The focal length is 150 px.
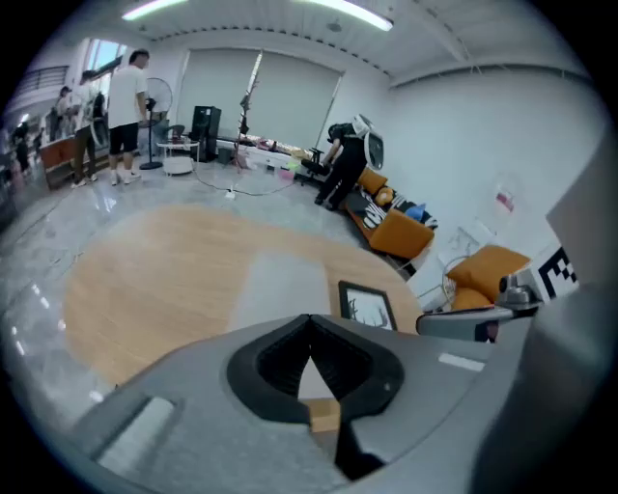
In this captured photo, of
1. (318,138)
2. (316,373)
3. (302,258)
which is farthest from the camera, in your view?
(318,138)

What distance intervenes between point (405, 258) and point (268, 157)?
3.094m

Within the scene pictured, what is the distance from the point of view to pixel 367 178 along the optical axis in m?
2.164

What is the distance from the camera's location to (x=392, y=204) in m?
1.805

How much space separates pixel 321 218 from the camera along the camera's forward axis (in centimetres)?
180.2

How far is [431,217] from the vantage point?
128.1cm

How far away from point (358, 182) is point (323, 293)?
2409mm

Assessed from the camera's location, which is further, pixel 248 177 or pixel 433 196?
pixel 248 177

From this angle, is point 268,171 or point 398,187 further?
point 268,171

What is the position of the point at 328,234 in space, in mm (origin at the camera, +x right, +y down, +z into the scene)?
(228, -120, 1539)

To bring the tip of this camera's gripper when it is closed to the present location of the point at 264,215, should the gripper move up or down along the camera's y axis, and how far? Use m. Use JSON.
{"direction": "up", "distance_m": 0.365}

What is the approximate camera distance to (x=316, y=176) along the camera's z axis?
115.72 inches

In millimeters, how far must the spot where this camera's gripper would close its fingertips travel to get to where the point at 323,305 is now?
222

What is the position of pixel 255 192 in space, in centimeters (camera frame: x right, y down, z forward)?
(-68.7, -71.2, 180.3)

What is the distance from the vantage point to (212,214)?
419 mm

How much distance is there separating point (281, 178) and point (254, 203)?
1.357 metres

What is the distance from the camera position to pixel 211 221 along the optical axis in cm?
39.5

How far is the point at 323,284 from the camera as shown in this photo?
1.195 ft

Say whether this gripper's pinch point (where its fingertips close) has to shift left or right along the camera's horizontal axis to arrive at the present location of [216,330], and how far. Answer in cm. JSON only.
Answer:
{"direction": "left", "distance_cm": 16.4}

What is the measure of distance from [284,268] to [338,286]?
14.6 cm

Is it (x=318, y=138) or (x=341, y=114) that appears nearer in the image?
(x=341, y=114)

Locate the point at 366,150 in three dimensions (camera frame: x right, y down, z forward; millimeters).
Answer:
(630, -1018, 1331)

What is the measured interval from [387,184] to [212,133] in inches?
131.15

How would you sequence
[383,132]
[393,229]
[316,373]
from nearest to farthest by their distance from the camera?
[316,373], [393,229], [383,132]

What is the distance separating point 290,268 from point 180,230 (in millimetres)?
325

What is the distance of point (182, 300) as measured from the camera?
0.214 metres

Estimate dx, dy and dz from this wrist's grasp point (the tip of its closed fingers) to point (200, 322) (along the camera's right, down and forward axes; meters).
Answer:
(-0.195, 0.081, 0.093)
